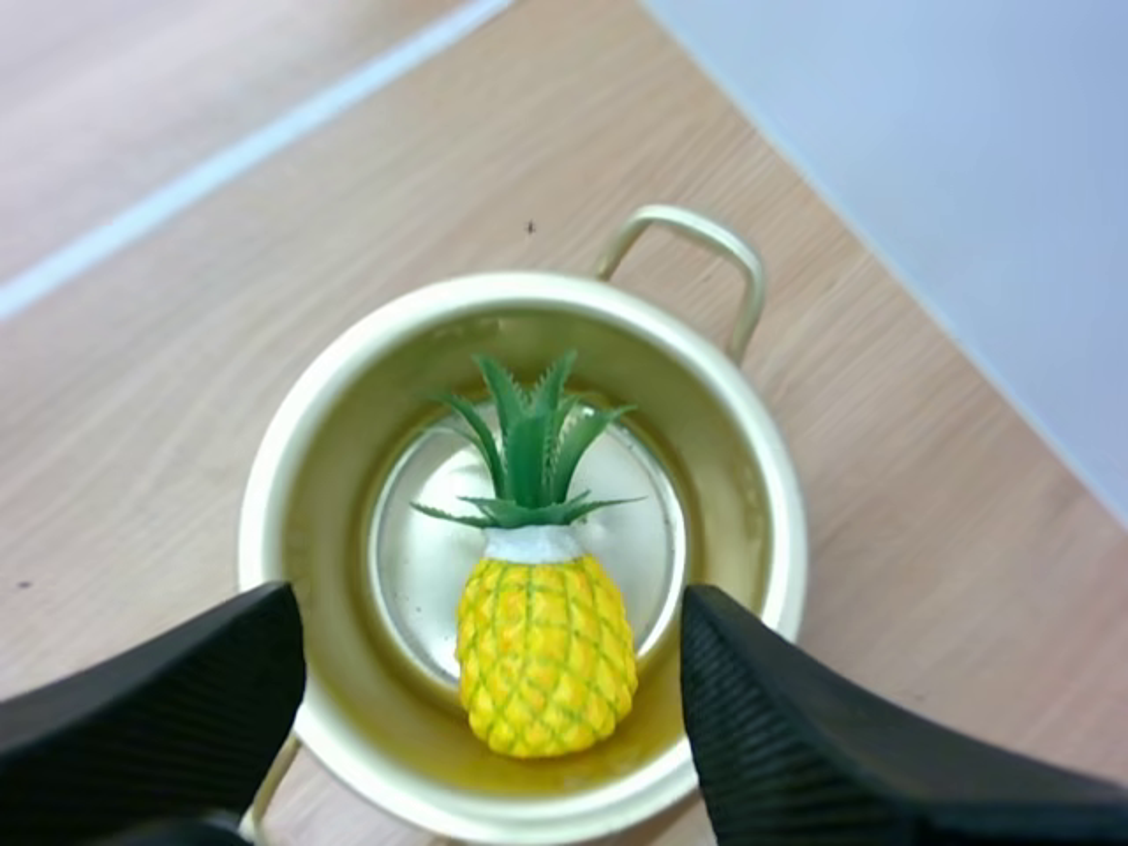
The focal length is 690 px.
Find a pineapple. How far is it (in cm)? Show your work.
Pixel: (547, 642)
Opposite edges: (518, 385), (530, 756)
Size in pixels = √((530 − 518)² + (756 − 385)²) = 371 px
True size ≈ 11.9 cm
Distance = focal length × true size / size in pixels = 690 × 11.9 / 371 = 22.1 cm
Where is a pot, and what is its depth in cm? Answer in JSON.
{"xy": [358, 445], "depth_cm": 23.2}
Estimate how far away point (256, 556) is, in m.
0.193
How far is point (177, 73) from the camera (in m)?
0.309
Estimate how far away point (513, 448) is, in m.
0.227
